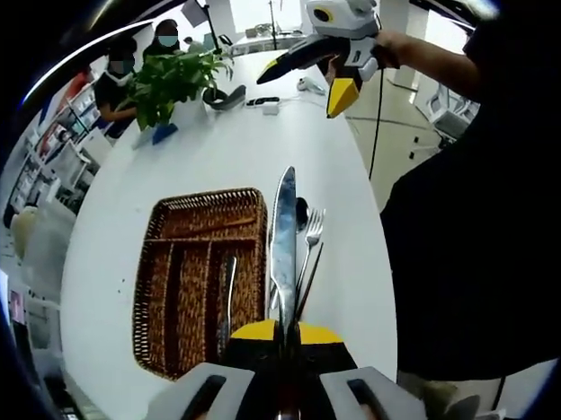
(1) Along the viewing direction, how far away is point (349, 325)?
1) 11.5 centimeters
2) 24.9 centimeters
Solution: 2
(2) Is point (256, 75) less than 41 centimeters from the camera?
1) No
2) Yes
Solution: 1
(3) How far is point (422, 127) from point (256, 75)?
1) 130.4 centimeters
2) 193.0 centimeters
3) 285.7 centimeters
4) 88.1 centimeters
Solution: 2
